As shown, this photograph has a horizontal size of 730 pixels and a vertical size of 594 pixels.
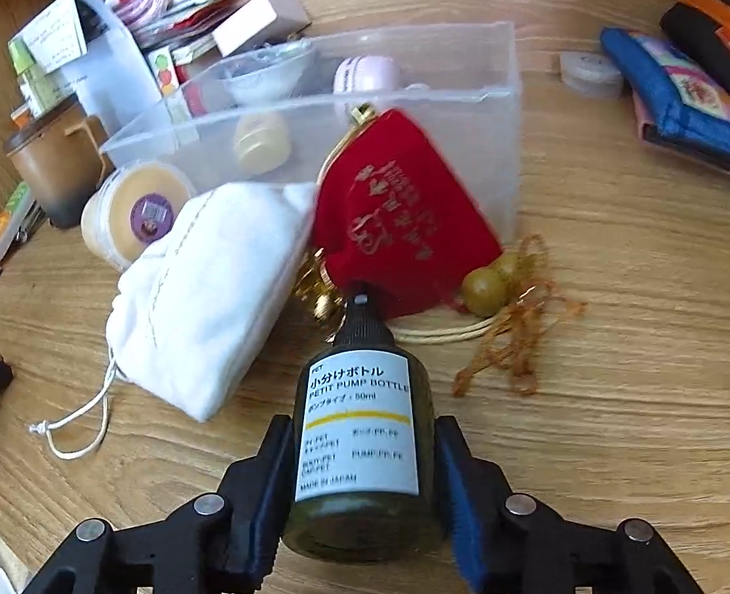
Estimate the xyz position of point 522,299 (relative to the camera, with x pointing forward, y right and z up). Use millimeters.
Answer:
(154, 63, 0)

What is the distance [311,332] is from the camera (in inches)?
6.82

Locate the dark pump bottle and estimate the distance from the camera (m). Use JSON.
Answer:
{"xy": [358, 437], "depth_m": 0.085}

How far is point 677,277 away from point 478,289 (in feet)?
0.355

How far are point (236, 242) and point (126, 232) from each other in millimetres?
100

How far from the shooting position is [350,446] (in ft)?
0.273

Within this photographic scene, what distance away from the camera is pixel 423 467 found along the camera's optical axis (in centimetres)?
8.3

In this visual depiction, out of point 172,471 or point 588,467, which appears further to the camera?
point 172,471

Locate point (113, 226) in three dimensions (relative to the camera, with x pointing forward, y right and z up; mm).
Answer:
(183, -132, 40)

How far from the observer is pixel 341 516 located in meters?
0.075

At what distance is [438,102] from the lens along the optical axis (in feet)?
0.479

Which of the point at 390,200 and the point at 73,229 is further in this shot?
the point at 73,229

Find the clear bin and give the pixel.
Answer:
(489, 110)

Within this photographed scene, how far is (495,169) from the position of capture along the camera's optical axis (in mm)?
164

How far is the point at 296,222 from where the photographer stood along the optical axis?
15.4 centimetres

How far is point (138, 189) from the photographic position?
0.633ft

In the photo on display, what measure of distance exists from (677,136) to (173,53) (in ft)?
1.383

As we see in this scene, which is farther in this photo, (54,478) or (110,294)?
(110,294)
